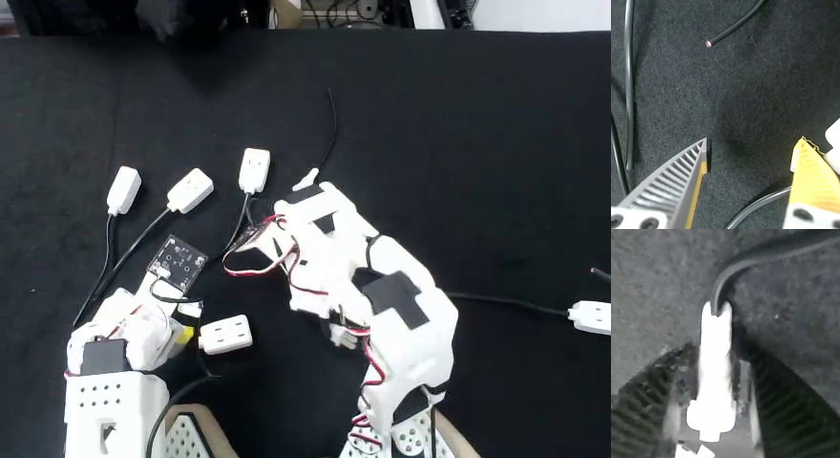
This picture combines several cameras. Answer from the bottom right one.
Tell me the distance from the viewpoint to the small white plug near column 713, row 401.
About 12.3 cm.
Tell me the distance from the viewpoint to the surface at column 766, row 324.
About 10.2 cm.
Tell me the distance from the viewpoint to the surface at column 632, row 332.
About 13.5 cm.
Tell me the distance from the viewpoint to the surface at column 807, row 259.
About 7.8 cm.
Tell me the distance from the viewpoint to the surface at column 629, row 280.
About 11.0 cm.
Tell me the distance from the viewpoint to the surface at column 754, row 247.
About 8.2 cm.
